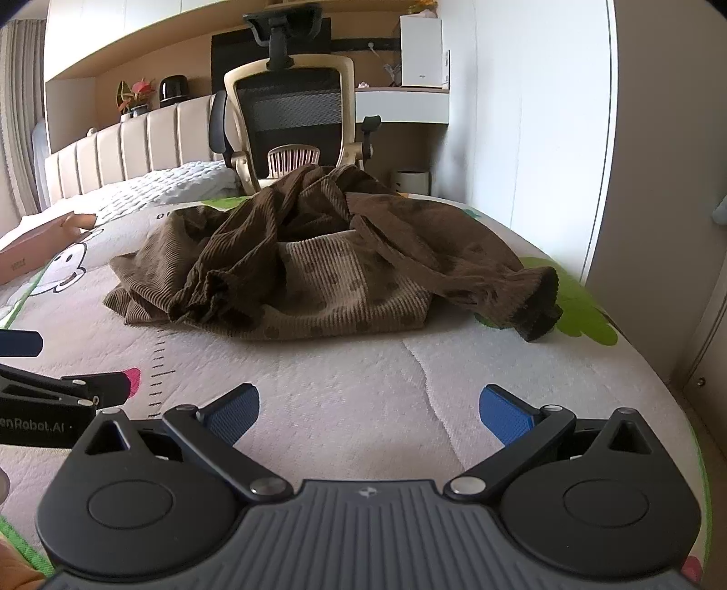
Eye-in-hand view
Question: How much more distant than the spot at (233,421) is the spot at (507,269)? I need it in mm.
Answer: 121

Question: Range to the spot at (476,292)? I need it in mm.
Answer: 208

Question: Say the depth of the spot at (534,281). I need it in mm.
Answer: 192

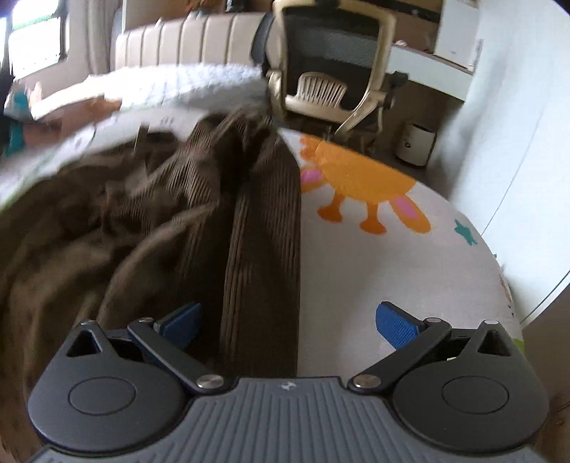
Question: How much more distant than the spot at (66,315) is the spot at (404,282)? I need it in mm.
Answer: 86

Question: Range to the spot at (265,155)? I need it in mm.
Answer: 240

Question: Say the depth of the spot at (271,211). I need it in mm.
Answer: 212

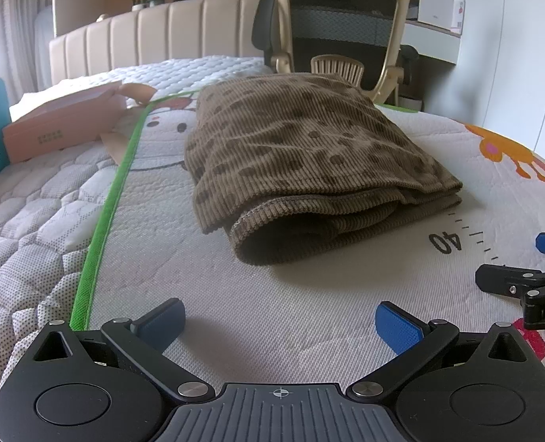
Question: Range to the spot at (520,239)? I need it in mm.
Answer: 182

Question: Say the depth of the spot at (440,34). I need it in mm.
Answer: 1070

